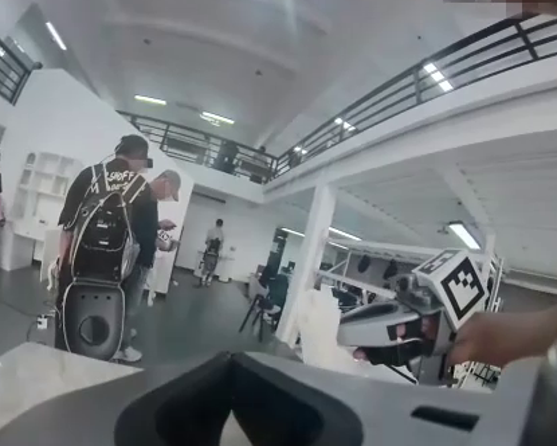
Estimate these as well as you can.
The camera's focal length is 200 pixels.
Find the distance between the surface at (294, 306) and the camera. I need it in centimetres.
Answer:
About 282.2 cm from the camera.
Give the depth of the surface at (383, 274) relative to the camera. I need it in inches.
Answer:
Looks like 99.9 in.
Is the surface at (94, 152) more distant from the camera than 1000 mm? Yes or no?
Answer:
yes
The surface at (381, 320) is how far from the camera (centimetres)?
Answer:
The depth is 20.7 cm.
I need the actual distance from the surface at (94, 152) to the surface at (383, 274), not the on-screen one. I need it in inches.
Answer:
Around 177.7 in, point to point.
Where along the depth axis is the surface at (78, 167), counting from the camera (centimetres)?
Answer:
215.9 cm or so.
